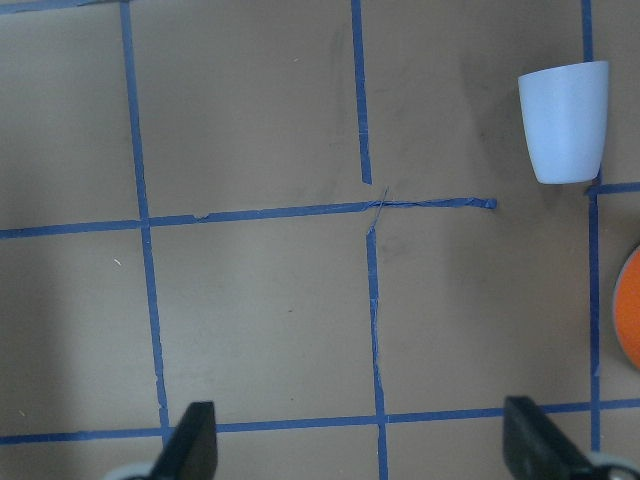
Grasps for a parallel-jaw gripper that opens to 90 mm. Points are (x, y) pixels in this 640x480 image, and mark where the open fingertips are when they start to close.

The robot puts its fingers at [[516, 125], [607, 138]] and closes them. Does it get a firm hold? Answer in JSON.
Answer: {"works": true}

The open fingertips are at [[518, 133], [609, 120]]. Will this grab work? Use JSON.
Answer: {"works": true}

